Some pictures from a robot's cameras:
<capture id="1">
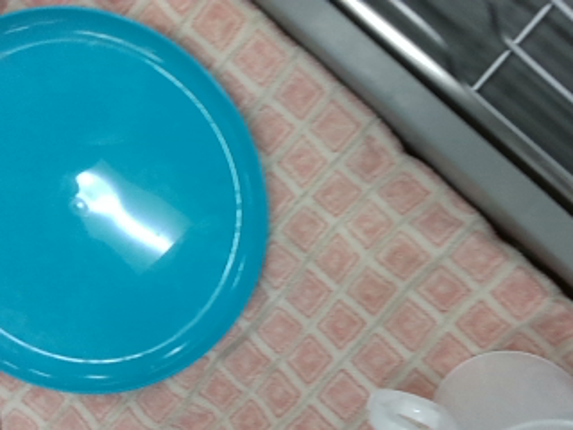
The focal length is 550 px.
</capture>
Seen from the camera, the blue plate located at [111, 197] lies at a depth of 25.5 centimeters.
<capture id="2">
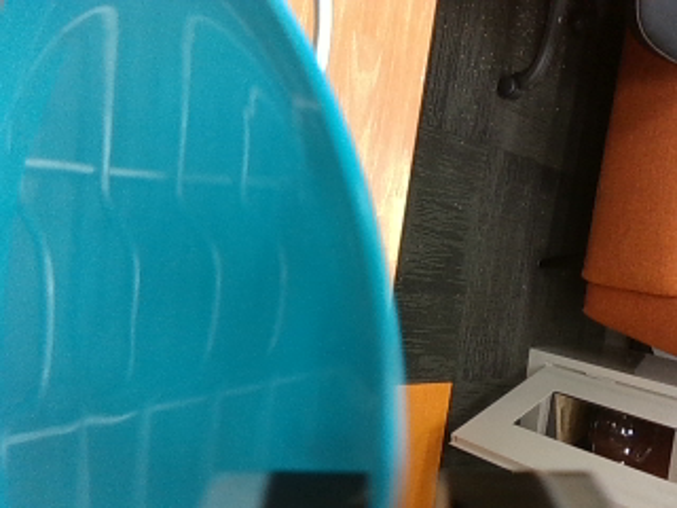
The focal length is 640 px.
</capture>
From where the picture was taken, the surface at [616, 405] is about 161.8 centimeters away.
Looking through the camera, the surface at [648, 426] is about 171.5 centimeters away.
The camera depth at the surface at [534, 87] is 164.9 centimeters.
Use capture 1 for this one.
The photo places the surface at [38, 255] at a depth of 26.1 centimeters.
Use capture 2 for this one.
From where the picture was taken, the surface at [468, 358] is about 163.3 centimeters away.
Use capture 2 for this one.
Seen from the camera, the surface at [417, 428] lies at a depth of 154.0 centimeters.
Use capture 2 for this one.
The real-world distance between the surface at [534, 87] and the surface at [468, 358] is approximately 70.6 centimeters.
